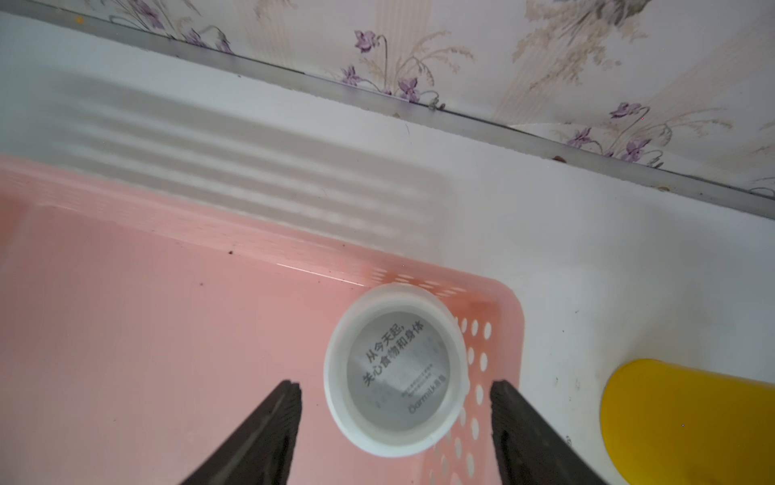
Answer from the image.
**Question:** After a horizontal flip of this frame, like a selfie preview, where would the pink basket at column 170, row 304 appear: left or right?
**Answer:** right

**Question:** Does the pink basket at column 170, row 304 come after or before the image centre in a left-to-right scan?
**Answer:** before

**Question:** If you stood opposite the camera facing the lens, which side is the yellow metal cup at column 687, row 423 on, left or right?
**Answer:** left

